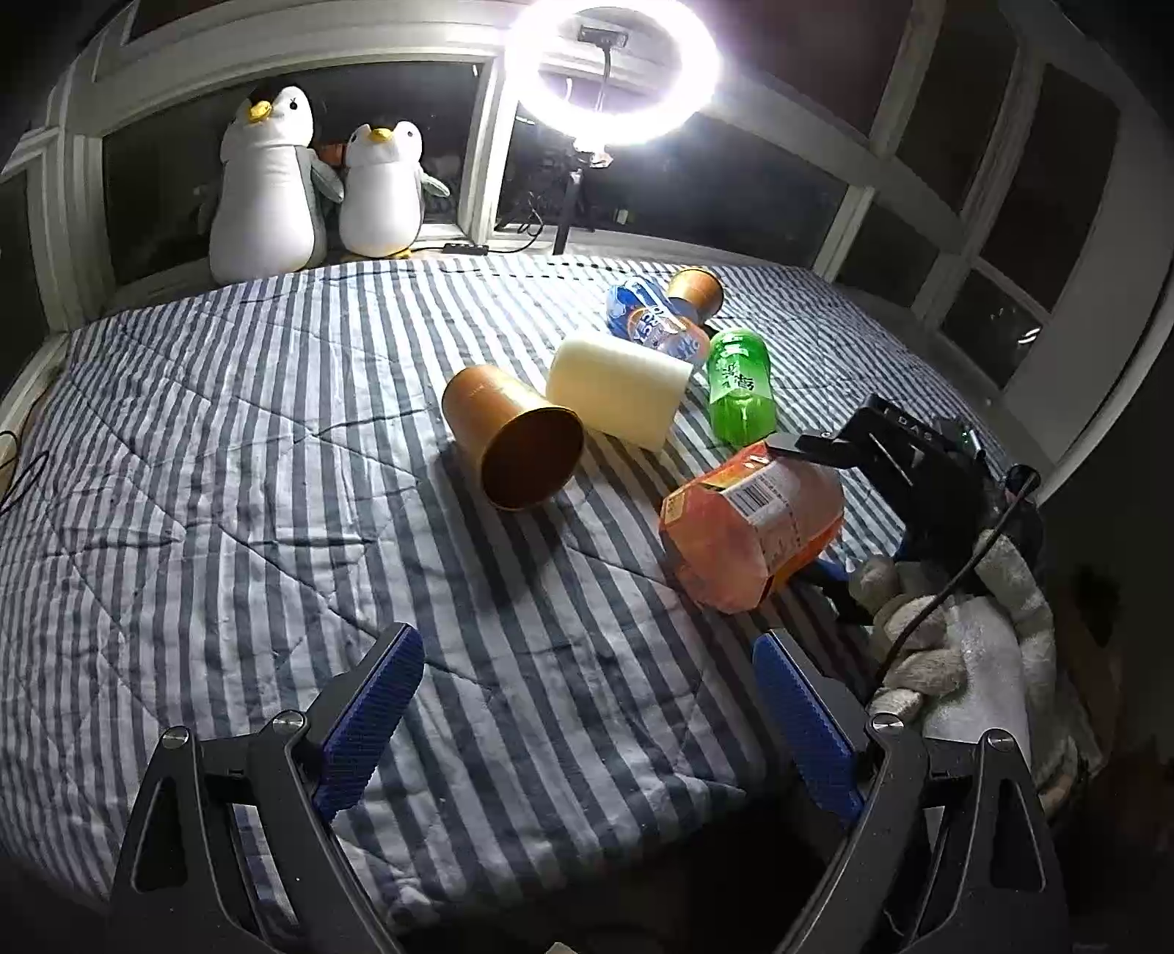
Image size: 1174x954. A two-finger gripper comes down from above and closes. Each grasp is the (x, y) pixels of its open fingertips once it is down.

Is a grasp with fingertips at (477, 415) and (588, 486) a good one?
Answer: No

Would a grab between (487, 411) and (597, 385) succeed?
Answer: No

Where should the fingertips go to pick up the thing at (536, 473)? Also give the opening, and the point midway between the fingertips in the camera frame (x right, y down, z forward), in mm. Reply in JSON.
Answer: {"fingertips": [[461, 464], [590, 436]], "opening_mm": 85, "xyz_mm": [-36, -30, 264]}

